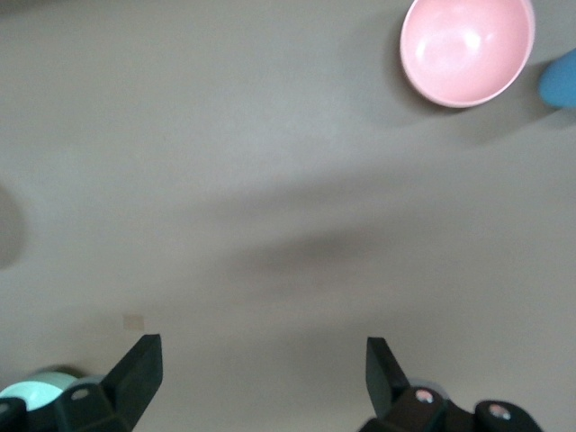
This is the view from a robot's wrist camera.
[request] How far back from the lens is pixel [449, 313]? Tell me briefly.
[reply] Around 47.1 cm.
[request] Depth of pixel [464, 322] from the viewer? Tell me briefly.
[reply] 47.3 cm from the camera.
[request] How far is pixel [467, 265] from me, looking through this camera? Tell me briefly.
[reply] 45.9 cm.
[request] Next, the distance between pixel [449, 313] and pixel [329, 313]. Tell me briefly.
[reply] Close to 16.3 cm.
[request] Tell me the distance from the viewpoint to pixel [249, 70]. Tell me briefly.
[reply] Close to 42.9 cm.
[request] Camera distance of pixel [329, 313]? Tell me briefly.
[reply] Depth: 47.8 cm.
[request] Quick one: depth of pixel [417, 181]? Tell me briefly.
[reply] Depth: 44.4 cm.
